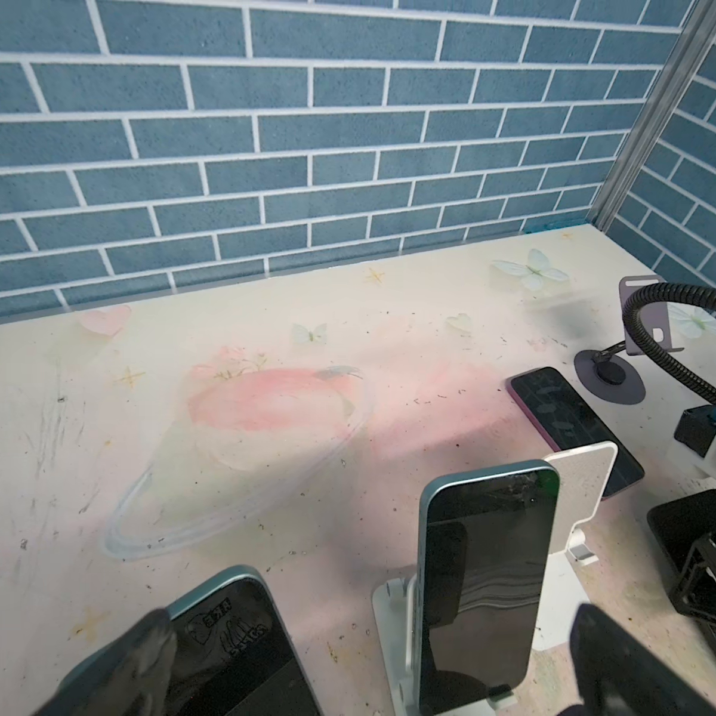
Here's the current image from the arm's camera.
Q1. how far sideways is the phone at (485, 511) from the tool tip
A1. Right: 5.7 centimetres

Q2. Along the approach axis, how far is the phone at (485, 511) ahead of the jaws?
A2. 8.3 centimetres

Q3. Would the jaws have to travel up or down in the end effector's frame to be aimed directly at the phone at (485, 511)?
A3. Down

